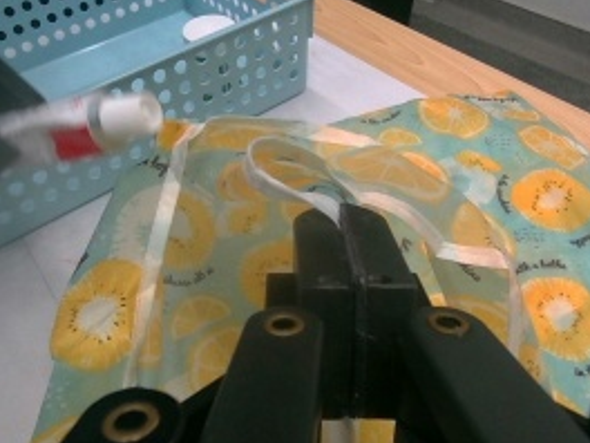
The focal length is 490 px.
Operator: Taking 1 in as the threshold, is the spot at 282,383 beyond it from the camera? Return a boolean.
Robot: true
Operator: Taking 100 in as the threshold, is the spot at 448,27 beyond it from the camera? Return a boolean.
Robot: false
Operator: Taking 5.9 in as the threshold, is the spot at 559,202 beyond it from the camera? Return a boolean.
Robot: true
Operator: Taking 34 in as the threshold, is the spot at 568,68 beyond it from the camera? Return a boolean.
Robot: true
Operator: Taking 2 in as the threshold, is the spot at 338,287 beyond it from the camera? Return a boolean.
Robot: true
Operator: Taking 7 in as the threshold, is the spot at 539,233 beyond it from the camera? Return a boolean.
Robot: true
